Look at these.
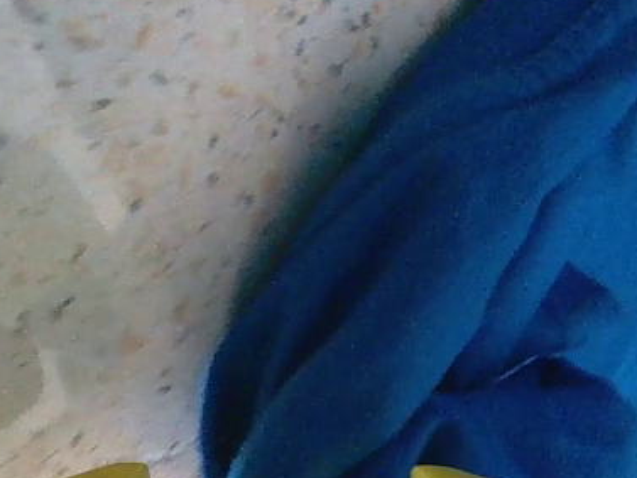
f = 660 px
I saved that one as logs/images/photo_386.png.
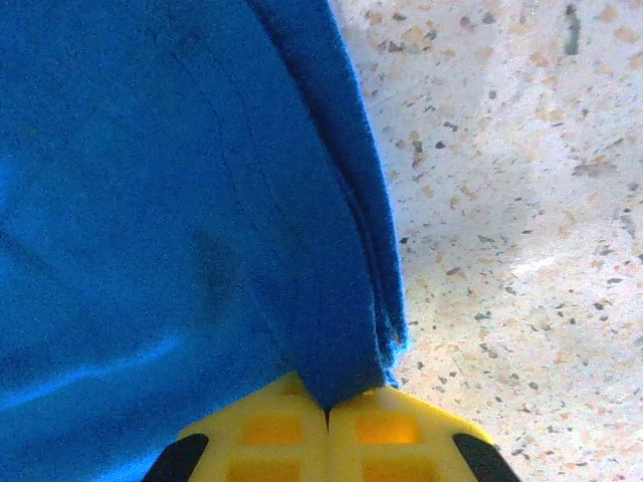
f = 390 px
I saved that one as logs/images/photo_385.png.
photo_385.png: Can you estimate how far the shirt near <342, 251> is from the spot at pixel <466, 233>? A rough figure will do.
3 cm
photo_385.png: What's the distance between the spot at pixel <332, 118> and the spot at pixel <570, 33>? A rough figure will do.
4 cm
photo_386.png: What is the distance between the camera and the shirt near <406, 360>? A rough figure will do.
11 cm
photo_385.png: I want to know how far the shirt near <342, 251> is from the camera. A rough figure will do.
8 cm
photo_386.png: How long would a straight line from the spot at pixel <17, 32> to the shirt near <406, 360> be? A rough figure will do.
8 cm
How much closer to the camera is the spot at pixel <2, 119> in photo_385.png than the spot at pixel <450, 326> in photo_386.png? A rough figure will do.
3 cm
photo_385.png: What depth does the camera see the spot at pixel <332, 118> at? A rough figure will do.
8 cm
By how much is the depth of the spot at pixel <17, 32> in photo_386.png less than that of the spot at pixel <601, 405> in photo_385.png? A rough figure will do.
2 cm
